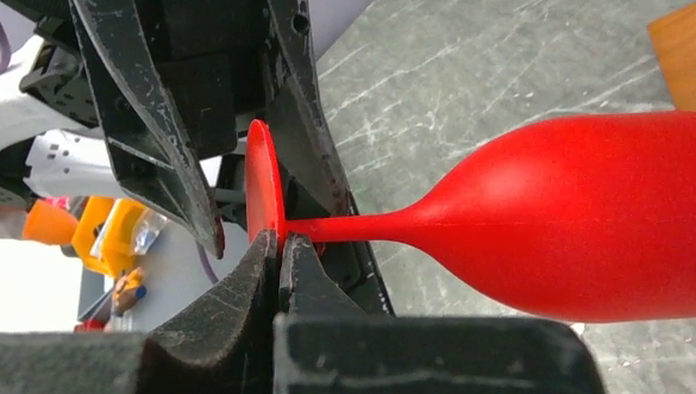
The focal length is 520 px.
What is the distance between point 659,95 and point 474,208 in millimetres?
299

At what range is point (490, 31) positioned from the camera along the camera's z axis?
20.85 inches

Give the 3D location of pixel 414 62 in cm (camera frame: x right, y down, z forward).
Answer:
(7.5, -15.4, 59.4)

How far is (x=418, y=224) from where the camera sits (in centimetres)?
17.7

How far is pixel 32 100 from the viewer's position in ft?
1.110

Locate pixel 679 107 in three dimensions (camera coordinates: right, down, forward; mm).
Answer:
(221, -60, 359)

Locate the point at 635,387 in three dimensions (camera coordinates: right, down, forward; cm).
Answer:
(17.8, 11.8, 33.9)

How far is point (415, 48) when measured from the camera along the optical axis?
60.1cm

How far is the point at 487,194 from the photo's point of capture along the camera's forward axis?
17.0cm

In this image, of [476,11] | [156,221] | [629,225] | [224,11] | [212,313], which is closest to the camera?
[212,313]

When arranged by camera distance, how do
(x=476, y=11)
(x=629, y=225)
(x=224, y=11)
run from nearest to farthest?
1. (x=629, y=225)
2. (x=224, y=11)
3. (x=476, y=11)

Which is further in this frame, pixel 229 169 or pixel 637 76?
pixel 229 169

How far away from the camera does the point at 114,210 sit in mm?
914

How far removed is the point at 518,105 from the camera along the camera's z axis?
18.68 inches

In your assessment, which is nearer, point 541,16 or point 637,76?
point 637,76

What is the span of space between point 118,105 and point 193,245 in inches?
24.53

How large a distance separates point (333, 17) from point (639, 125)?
1.980 feet

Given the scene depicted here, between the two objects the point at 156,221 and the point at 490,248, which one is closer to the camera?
the point at 490,248

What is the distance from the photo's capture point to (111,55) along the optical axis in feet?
0.581

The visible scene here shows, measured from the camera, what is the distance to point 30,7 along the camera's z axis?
9.89 inches

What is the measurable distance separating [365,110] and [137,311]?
532mm

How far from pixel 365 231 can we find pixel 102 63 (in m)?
0.121

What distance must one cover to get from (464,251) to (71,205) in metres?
1.064
